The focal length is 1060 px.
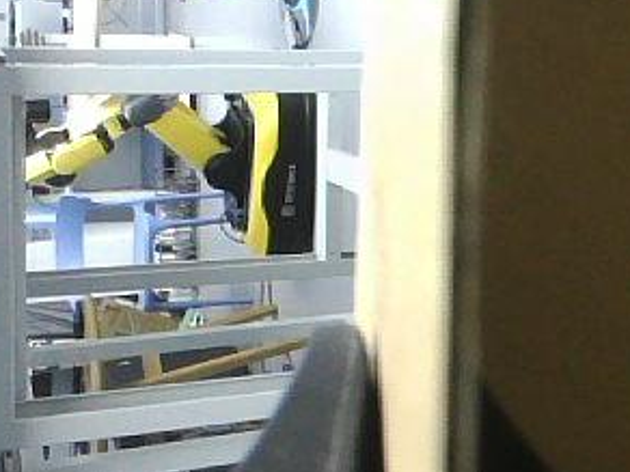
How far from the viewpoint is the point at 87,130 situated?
2.987 m

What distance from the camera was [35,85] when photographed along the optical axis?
5.424 ft

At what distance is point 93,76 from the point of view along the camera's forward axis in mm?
1681

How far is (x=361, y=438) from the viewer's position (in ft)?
0.316

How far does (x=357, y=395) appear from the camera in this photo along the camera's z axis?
3.99 inches

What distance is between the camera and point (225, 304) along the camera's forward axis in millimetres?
4103
